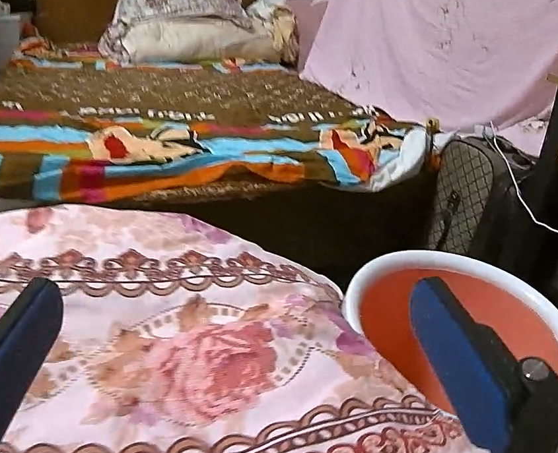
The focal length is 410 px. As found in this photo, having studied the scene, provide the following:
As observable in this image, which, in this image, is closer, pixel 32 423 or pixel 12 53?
pixel 32 423

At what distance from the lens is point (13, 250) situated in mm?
269

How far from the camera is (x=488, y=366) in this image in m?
0.07

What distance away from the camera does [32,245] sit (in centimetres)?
27.6

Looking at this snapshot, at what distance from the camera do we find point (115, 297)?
0.859 feet

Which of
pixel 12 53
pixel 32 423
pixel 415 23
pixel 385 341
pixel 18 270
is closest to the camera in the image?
pixel 32 423

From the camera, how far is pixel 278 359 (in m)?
0.24

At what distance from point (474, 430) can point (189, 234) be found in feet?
0.98

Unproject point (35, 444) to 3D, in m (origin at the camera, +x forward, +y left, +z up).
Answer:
(0.156, 0.116, -0.116)

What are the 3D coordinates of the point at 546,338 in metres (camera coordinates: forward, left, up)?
(0.382, -0.309, -0.139)

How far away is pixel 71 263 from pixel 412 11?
4.868 ft

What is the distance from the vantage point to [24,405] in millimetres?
174

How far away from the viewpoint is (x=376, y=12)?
1.47 meters

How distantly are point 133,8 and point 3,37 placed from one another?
2.343ft

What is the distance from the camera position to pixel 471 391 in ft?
0.26

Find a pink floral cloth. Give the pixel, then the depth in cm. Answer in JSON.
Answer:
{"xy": [173, 369], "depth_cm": 22.7}

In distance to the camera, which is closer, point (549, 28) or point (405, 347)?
point (405, 347)

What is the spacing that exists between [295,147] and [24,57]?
1412 mm
